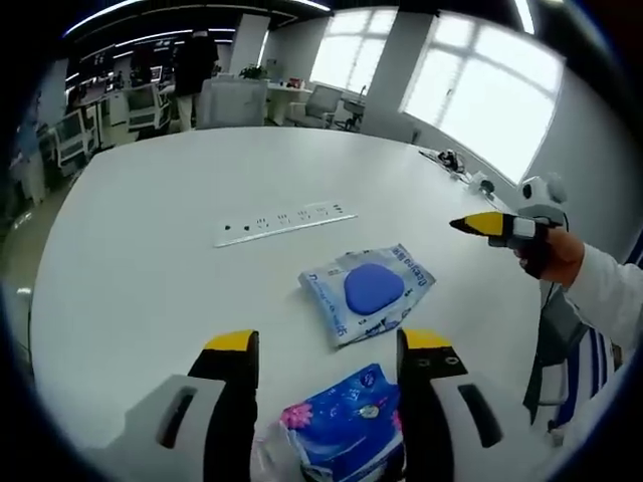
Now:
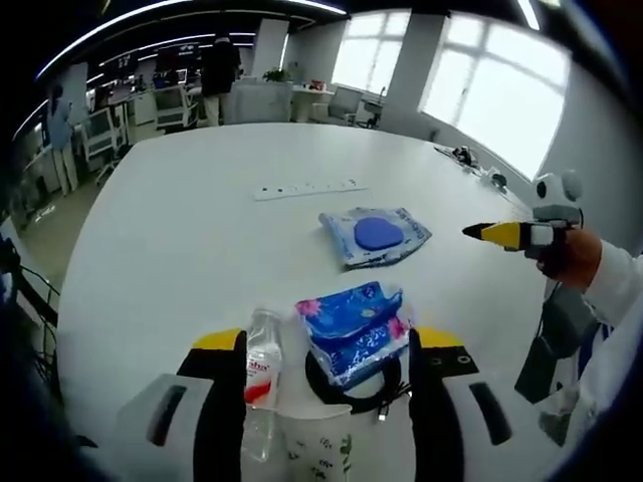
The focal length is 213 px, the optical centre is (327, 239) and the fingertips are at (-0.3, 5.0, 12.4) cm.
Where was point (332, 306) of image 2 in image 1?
[324, 406]
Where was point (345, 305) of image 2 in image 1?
[340, 402]
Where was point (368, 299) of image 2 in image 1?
[367, 389]
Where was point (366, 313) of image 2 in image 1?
[367, 412]
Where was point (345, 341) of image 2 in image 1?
[345, 457]
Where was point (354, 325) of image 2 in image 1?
[354, 432]
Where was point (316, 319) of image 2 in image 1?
[309, 429]
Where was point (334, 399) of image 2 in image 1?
out of view
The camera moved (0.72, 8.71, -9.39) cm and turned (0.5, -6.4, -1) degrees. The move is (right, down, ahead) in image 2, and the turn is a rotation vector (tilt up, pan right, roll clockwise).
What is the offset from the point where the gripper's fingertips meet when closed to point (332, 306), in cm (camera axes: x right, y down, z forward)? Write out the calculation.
In image 1: (324, 406)
Lens distortion: too large to triangulate
Depth ≈ 25.6 cm
Right of the camera ≈ 0.5 cm
Down from the camera ≈ 8.4 cm
Offset = (right, down, depth) − fingertips = (0.5, 8.4, 25.6) − (-0.3, 5.0, 12.4) = (0.8, 3.4, 13.2) cm
Is that point where the fingertips would close? no
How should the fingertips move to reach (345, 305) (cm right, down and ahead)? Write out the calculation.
In image 1: (340, 402)
Lens distortion: too large to triangulate
Depth ≈ 26.2 cm
Right of the camera ≈ 2.2 cm
Down from the camera ≈ 8.5 cm
Offset = (right, down, depth) − fingertips = (2.2, 8.5, 26.2) − (-0.3, 5.0, 12.4) = (2.5, 3.5, 13.8) cm
Is that point where the fingertips would close? no
